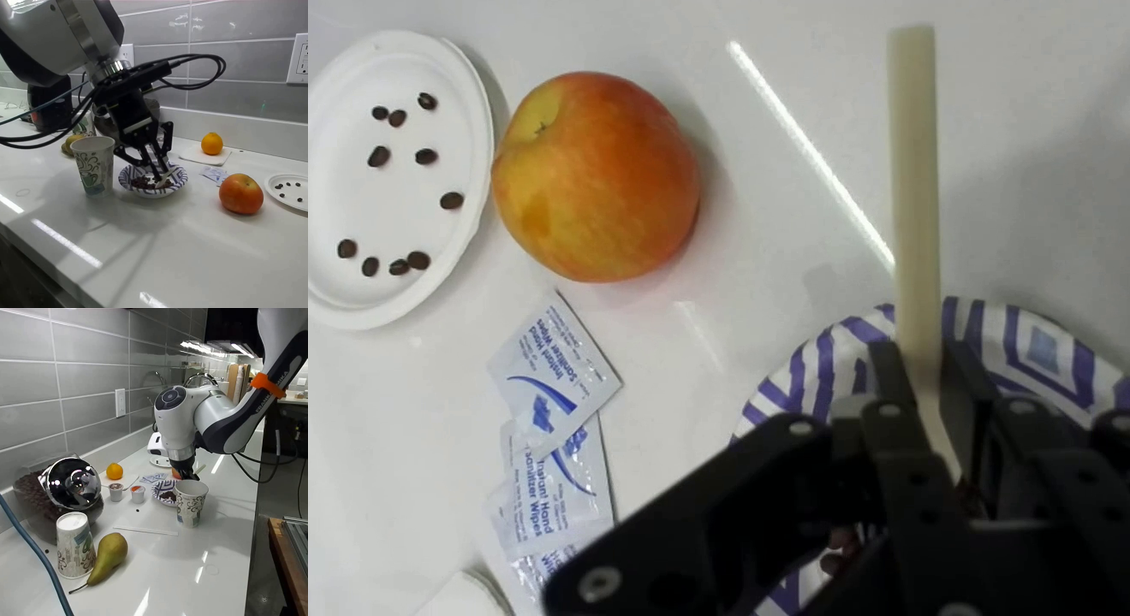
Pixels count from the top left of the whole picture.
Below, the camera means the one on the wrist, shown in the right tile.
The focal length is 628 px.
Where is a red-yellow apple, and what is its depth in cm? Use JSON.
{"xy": [599, 180], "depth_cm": 21.3}
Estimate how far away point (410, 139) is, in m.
0.333
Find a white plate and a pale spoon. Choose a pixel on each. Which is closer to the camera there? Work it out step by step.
White plate: pixel (309, 196), depth ≈ 34.8 cm
Pale spoon: pixel (914, 153), depth ≈ 14.7 cm
Compare the depths: 14.7 < 34.8
Answer: pale spoon
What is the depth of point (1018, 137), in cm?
22.3
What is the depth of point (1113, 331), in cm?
20.4
